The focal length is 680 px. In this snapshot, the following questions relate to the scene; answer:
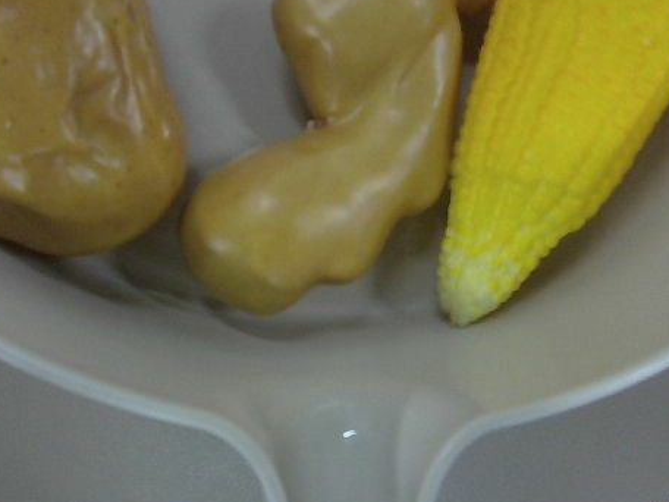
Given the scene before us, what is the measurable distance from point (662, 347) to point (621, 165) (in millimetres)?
43

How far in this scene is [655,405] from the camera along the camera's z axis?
400mm

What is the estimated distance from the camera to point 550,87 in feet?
0.500

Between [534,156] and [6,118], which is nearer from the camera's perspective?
[6,118]

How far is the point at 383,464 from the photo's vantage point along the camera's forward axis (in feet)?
0.408

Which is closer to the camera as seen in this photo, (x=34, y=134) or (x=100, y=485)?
(x=34, y=134)

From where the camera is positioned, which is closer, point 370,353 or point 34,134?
point 34,134

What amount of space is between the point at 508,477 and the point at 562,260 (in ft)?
0.896

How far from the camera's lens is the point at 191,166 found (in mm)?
189

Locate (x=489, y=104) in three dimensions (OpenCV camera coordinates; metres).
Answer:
(0.034, -0.032, 0.158)

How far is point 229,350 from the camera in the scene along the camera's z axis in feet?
0.505

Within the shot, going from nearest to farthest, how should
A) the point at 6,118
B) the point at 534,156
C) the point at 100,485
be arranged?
the point at 6,118, the point at 534,156, the point at 100,485

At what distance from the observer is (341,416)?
0.131 m

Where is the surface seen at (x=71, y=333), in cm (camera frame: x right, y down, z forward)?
(-5.1, 1.6, 12.9)

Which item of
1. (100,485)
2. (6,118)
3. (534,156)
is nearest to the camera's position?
(6,118)

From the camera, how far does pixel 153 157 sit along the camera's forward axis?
0.485ft

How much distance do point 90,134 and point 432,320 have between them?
0.091 metres

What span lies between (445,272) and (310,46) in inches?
2.42

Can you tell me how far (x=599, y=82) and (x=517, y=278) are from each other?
45mm

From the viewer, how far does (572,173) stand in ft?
0.499

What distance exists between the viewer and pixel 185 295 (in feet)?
0.579

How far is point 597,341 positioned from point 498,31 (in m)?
0.071

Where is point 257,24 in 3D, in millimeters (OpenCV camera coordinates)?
(-22, -64, 196)
